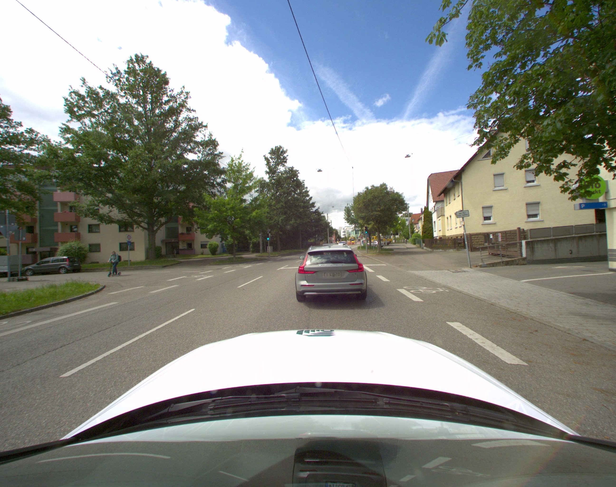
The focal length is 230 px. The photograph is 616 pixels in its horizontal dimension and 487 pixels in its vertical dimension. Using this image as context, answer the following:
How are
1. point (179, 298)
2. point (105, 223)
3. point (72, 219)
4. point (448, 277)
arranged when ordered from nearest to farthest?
point (179, 298)
point (448, 277)
point (105, 223)
point (72, 219)

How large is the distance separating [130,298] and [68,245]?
3270 centimetres

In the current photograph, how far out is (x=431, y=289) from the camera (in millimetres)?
7352

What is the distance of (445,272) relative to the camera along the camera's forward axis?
10.7 m

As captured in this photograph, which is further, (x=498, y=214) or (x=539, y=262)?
(x=498, y=214)

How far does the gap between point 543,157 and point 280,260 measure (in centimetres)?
2152

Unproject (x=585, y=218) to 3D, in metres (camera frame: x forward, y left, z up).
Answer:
(19.21, -22.81, 1.93)

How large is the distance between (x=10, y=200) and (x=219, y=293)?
33.7m

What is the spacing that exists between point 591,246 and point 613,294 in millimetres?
10903

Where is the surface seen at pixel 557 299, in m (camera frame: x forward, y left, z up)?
(5.79, -6.17, -1.43)

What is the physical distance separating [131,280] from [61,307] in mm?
6517

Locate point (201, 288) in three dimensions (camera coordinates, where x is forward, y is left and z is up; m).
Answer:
(9.33, 4.49, -1.84)

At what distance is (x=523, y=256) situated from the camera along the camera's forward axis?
12.4 metres

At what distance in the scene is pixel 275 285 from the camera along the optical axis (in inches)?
344

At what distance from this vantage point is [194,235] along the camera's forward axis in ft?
132

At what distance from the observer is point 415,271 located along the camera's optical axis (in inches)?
452

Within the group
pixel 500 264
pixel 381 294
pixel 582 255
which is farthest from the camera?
pixel 582 255

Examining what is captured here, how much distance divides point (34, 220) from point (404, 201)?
4683 cm

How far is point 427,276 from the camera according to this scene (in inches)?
377

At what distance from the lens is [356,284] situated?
17.7 ft

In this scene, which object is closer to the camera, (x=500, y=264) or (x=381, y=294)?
(x=381, y=294)

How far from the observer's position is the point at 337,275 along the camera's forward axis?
546cm

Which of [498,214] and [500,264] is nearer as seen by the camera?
[500,264]
